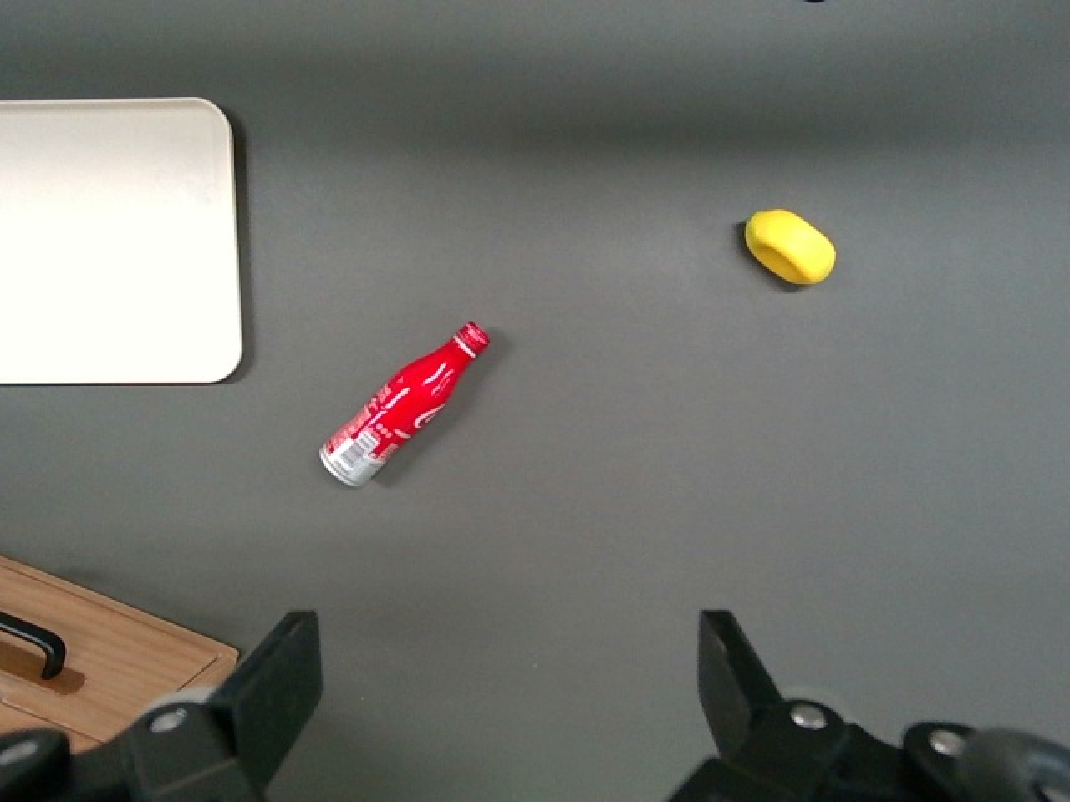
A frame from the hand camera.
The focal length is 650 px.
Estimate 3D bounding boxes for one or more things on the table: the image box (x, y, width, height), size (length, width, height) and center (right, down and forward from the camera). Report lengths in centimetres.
- yellow object: [744, 209, 92, 75]; [8.4, 4.6, 5.0]; [22.7, -13.8, 58.0] cm
- red bottle: [319, 322, 171, 164]; [18.0, 5.0, 6.5]; [-11.2, 0.0, 59.1] cm

